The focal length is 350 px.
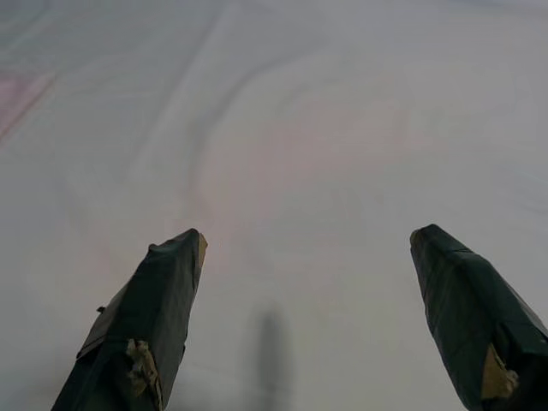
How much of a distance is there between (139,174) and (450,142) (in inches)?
12.10

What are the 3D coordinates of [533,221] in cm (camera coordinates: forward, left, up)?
(29.2, -21.8, -1.8)

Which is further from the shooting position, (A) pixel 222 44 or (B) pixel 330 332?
(A) pixel 222 44

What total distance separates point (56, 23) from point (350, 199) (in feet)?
1.570

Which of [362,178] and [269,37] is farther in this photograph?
[269,37]

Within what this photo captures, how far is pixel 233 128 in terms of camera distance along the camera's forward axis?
34.9 centimetres

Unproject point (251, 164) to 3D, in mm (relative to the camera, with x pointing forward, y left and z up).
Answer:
(312, 21, 32)

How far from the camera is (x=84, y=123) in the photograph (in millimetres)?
340

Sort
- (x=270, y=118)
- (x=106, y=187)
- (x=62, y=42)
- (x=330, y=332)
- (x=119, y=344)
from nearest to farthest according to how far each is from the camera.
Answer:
(x=119, y=344)
(x=330, y=332)
(x=106, y=187)
(x=270, y=118)
(x=62, y=42)

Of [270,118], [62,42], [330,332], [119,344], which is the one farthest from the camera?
[62,42]

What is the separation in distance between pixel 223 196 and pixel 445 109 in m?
0.291

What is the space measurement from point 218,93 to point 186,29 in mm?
176

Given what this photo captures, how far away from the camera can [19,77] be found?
0.388m

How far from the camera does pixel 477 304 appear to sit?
0.070 metres

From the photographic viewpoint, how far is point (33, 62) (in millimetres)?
410

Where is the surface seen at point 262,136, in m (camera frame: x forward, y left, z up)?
(0.342, 0.012, 0.062)

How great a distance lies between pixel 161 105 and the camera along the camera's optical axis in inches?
14.52

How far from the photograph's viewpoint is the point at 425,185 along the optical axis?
31.2 centimetres

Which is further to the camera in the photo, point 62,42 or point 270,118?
point 62,42

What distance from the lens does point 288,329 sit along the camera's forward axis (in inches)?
8.32

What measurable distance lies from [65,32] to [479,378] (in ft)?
1.883

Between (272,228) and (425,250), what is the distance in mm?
177

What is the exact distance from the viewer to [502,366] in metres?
0.065
